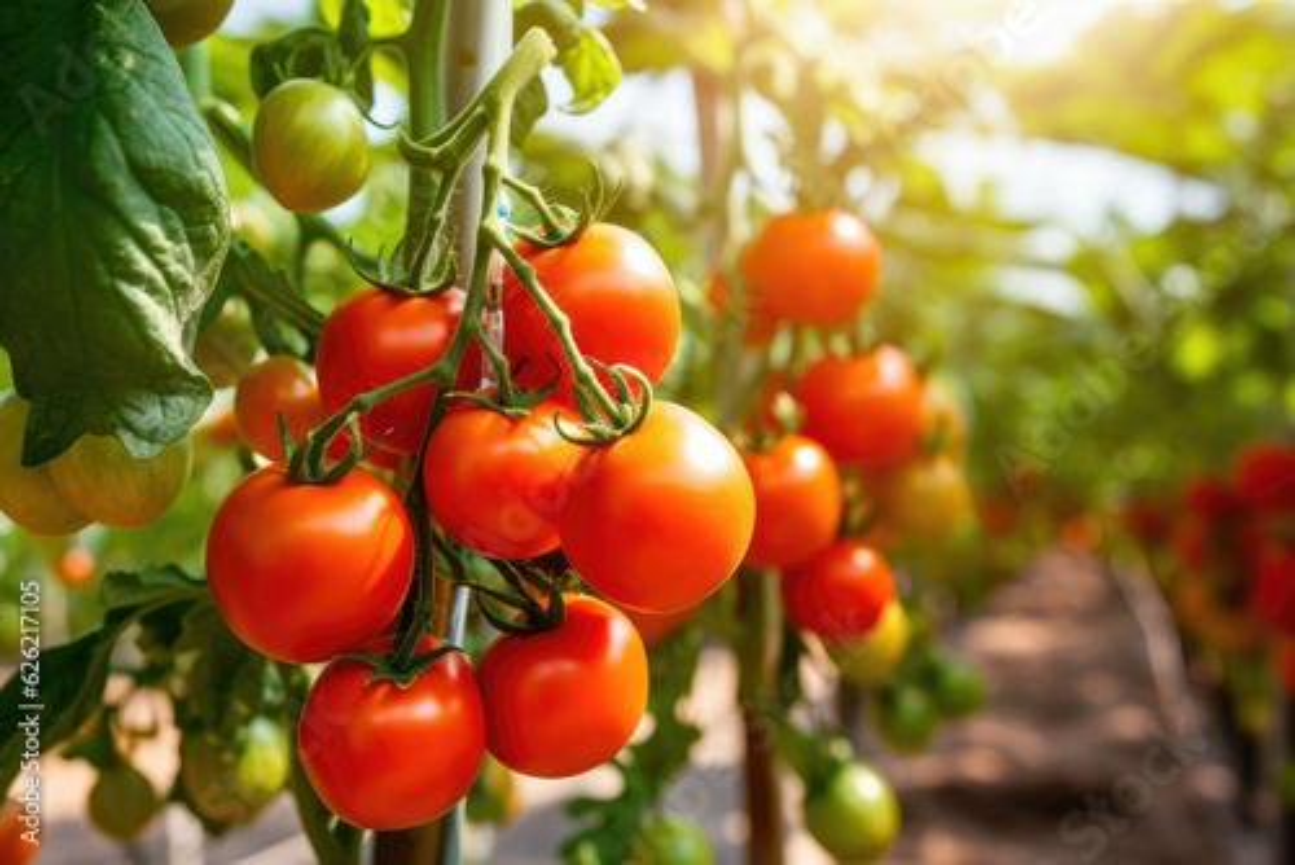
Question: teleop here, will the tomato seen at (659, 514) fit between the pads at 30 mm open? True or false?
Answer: False

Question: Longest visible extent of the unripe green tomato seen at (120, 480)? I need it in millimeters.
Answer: Around 52 mm

